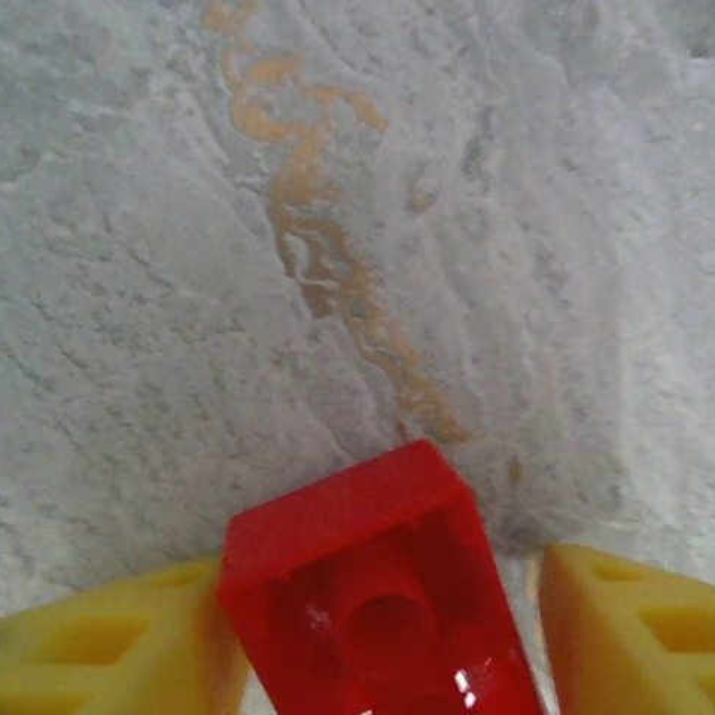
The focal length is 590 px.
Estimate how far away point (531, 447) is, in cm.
9.6
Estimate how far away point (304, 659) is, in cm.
7.1
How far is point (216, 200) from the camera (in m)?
0.081
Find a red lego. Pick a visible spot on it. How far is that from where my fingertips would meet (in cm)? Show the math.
Where the fingertips would meet: pixel (392, 578), depth ≈ 9.3 cm
Red lego: pixel (362, 596), depth ≈ 6.8 cm
Forward = object depth - fingertip depth = 6.8 - 9.3 = -2.5 cm
Right of the fingertips ≈ -0.4 cm
Down from the fingertips ≈ -0.7 cm
Total distance = sqrt(forward^2 + right^2 + down^2) = sqrt((-2.5)^2 + (-0.4)^2 + (-0.7)^2) = 2.6 cm
